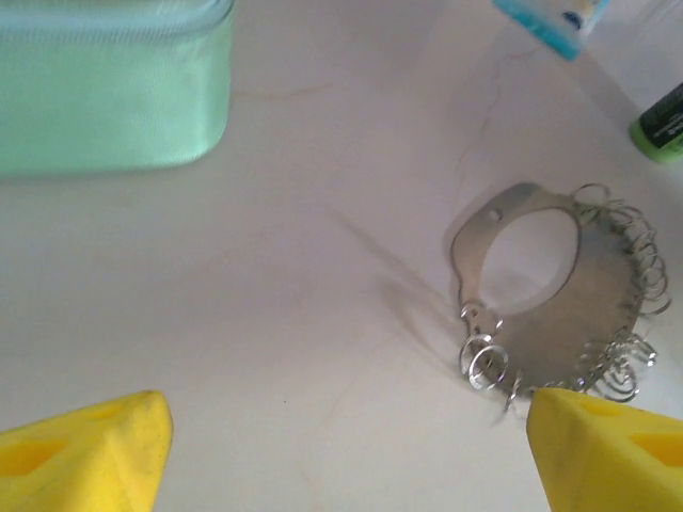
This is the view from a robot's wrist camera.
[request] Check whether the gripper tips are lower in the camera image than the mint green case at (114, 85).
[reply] yes
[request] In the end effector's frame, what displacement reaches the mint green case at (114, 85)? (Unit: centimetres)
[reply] 8.8 centimetres to the left, 6.2 centimetres up, 10.0 centimetres forward
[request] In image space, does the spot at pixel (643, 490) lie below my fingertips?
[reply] yes
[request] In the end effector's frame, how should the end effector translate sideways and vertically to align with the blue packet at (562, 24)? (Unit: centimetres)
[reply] 20.6 centimetres to the right, 10.0 centimetres up
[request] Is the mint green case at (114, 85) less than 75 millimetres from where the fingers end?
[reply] no
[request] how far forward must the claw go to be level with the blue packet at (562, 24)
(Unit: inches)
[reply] roughly 15.1 inches
